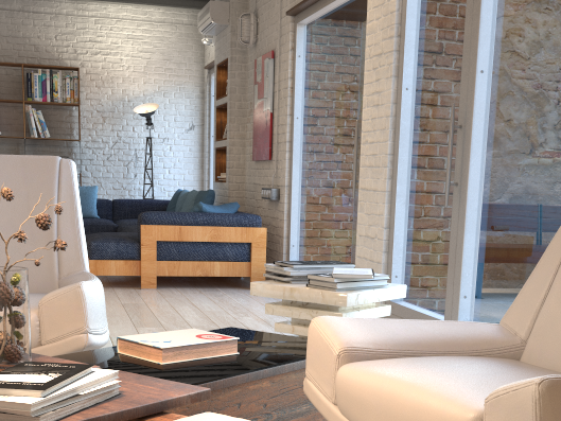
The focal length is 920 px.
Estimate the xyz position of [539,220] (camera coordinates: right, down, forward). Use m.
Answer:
(1.15, 0.04, 4.14)

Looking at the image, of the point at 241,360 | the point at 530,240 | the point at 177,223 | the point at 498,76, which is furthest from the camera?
the point at 177,223

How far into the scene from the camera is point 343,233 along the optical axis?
6927 millimetres

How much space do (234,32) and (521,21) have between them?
5756mm

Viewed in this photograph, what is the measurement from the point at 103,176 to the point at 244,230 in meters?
4.81

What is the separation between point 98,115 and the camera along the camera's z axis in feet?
40.4

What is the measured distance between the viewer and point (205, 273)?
314 inches

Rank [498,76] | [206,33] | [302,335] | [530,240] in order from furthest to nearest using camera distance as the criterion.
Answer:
[206,33]
[498,76]
[530,240]
[302,335]

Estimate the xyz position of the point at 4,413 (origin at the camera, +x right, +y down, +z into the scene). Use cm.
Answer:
(-60, 44, 199)

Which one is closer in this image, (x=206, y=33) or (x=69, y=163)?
(x=69, y=163)

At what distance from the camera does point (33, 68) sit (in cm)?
1213

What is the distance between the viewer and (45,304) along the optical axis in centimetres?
344

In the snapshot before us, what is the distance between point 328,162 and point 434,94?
2061mm

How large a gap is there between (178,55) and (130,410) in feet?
35.1

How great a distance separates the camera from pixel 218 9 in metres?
9.93

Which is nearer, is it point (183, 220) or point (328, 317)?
point (328, 317)

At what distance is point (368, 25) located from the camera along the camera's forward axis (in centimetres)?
623

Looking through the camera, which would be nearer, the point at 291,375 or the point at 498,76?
the point at 291,375

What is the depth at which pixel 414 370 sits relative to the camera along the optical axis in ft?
8.10

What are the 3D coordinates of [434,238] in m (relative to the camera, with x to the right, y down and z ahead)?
(0.87, 0.16, 5.27)

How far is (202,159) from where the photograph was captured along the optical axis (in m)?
12.7

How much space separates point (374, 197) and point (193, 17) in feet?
23.6

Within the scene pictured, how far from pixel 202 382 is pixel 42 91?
972cm
